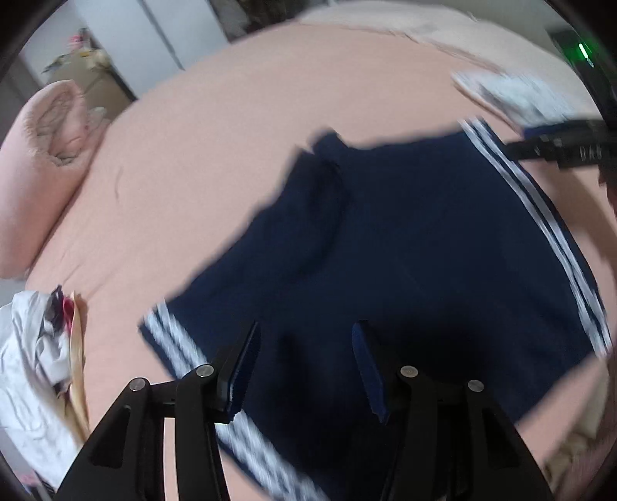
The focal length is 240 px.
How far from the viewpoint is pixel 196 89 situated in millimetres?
366

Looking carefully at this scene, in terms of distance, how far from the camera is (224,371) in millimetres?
73

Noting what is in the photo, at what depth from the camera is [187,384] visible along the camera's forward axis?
0.211ft

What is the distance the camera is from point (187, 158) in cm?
23.8

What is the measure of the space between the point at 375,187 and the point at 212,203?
0.136m

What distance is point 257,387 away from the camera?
0.409 ft

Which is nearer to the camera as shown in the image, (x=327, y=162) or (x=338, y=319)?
(x=338, y=319)

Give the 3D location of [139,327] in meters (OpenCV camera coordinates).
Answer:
(-0.142, 0.057, 0.162)

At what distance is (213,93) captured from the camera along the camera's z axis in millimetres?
320

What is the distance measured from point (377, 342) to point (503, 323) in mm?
92

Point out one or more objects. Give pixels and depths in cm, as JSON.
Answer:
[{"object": "pink bed", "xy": [239, 127], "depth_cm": 23.6}]

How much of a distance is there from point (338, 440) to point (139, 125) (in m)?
0.653

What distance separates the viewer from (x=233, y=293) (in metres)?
0.152

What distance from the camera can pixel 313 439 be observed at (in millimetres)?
105

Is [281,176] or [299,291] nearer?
[299,291]

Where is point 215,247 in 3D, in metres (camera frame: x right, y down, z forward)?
(-0.069, -0.011, 0.172)

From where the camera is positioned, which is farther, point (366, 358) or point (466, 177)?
point (466, 177)

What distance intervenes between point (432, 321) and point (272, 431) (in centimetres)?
11.1
